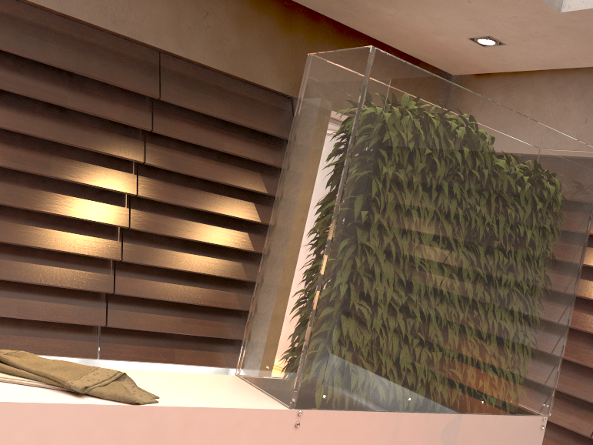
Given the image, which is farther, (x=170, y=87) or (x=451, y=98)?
(x=170, y=87)

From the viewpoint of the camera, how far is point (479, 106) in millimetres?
2529

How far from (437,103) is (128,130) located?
2.08 m

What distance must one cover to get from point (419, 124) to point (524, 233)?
0.75m

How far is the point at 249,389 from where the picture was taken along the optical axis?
7.67 ft

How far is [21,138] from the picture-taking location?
11.7ft

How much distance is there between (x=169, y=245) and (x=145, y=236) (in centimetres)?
16

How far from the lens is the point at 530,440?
9.80 feet

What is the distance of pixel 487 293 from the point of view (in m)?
2.69

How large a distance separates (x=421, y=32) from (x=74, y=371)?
305 centimetres

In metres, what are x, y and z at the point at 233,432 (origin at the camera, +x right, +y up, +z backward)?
(-0.19, -0.63, -2.09)

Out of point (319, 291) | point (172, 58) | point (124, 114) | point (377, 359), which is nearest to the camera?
point (319, 291)

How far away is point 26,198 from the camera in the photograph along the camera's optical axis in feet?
11.6

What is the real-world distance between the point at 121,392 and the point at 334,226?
2.69 ft

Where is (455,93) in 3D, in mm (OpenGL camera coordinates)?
(574, 465, -2448)

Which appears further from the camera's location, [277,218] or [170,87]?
[170,87]

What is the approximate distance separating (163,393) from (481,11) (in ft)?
8.61

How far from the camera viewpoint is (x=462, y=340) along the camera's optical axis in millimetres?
2642

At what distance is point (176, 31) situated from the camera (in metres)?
3.95

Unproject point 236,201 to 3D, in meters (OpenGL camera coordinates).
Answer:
(-0.38, 0.13, -4.31)

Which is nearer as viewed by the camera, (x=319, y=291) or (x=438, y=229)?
(x=319, y=291)

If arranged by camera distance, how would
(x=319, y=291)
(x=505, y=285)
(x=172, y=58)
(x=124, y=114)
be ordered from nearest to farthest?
(x=319, y=291) → (x=505, y=285) → (x=124, y=114) → (x=172, y=58)

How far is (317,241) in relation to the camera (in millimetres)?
2238
